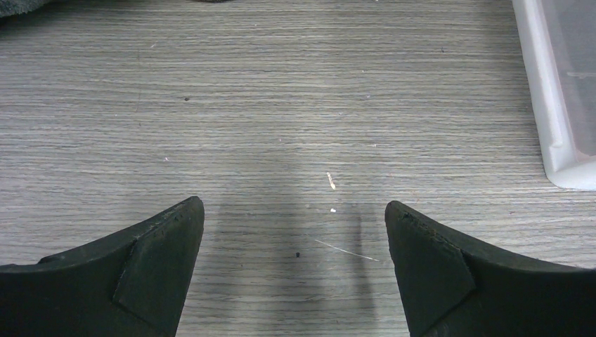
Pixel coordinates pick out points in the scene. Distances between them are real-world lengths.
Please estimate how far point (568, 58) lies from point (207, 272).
0.261 meters.
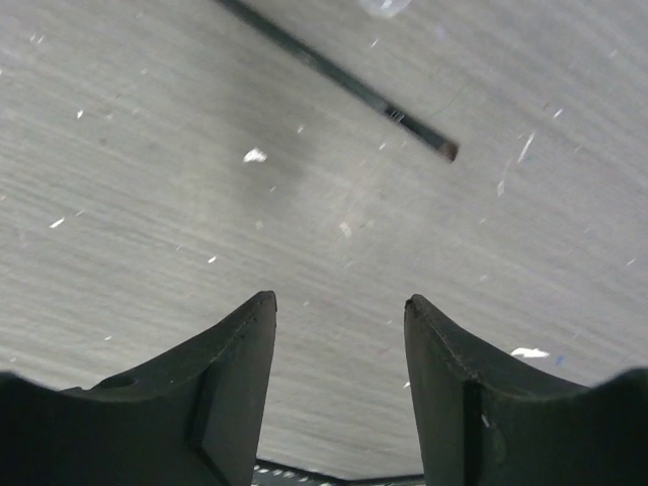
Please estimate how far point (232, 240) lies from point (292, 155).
0.058 meters.
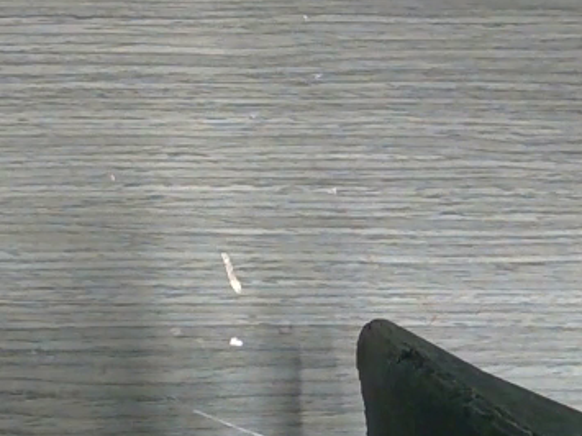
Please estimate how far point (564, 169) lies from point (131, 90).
0.119 meters.
